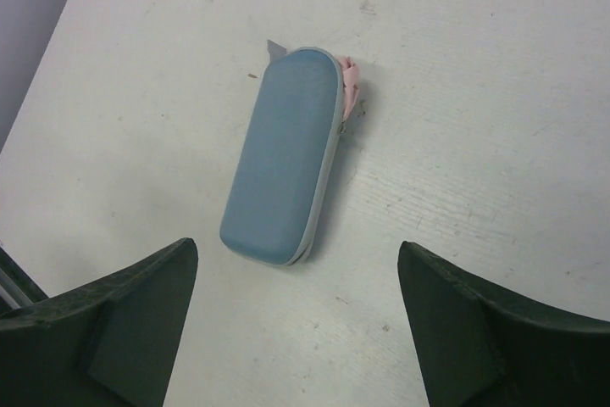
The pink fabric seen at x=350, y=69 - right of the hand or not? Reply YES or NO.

YES.

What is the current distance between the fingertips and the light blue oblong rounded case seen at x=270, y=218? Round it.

14cm.

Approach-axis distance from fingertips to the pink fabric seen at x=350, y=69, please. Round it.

18cm.

